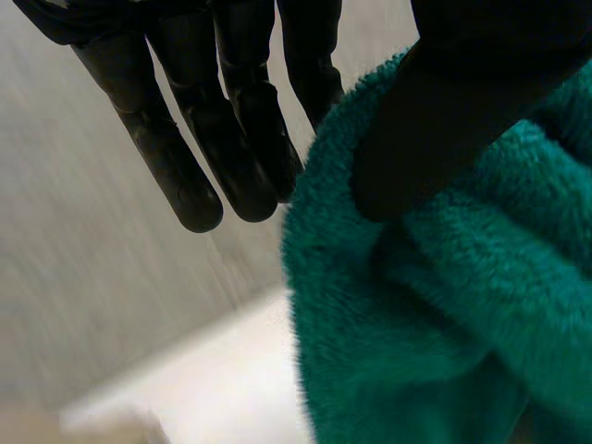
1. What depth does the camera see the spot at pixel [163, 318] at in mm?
About 598 mm.
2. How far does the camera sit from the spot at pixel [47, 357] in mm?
About 532 mm.
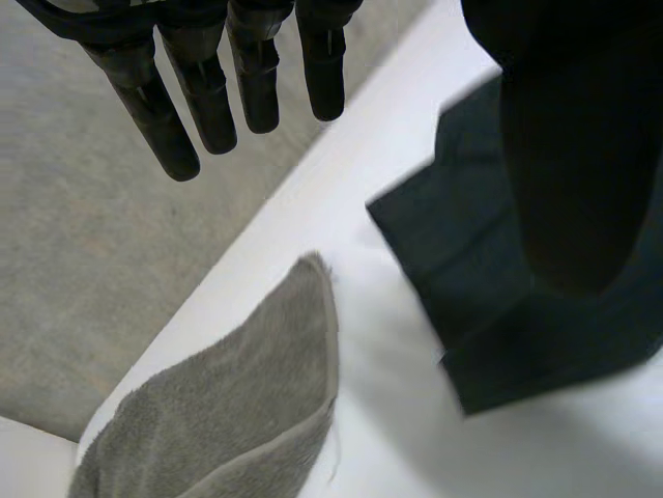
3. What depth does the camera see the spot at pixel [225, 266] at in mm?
About 606 mm.
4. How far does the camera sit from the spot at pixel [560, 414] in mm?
About 187 mm.
